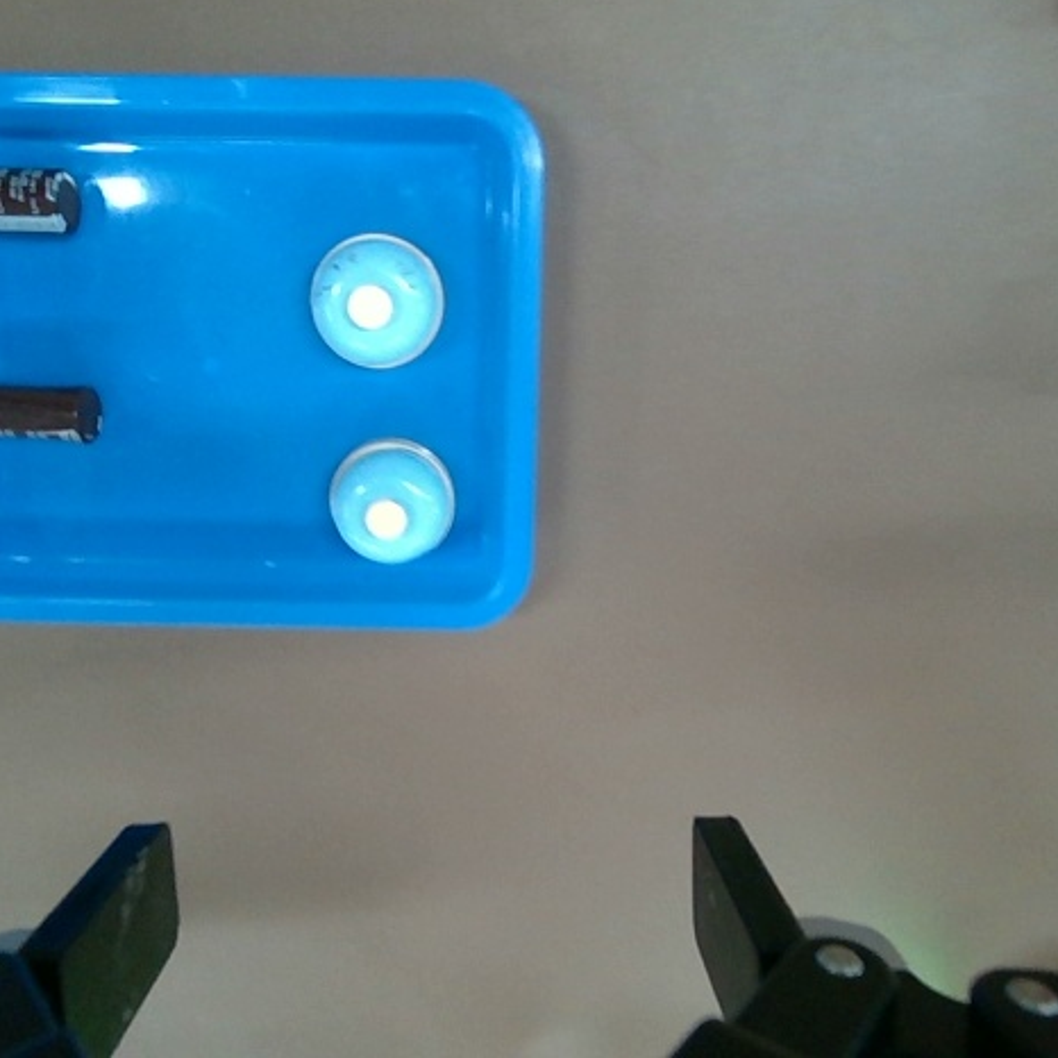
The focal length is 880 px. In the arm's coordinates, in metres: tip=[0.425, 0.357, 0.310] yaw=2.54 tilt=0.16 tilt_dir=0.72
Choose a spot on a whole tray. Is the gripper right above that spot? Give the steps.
Whole tray: pixel (214, 593)
Where the gripper would land: (487, 475)
Offset right in the image ≈ -0.145 m
Offset up in the image ≈ -0.062 m
Image right, in the arm's axes = (cos(yaw), sin(yaw)) = (cos(2.54), sin(2.54)) = (-0.824, 0.566)
Image up, in the arm's axes = (-sin(yaw), cos(yaw)) = (-0.566, -0.824)
Move = offset right × image right + offset up × image up = -0.145 × (-0.824, 0.566) + (-0.062) × (-0.566, -0.824) = (0.155, -0.031) m
New position = tip + move = (0.425, 0.357) + (0.155, -0.031) = (0.580, 0.326) m
Length of the move = √(0.155² + (-0.031)²) = 0.158 m
Lined up (within 0.02 m)? 0.158 ≥ 0.02, so no
